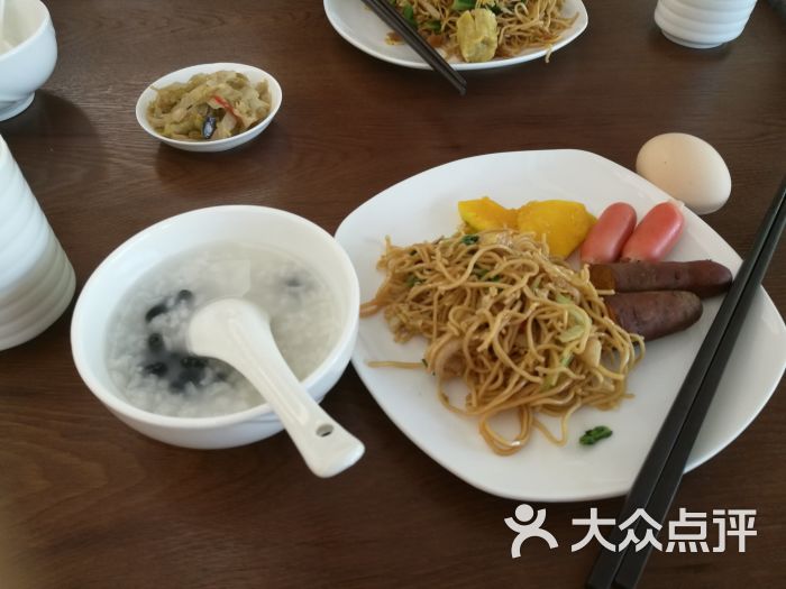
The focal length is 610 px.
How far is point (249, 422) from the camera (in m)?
0.251
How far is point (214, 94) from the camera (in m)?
0.395
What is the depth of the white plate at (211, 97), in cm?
40.7
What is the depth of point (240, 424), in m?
0.251
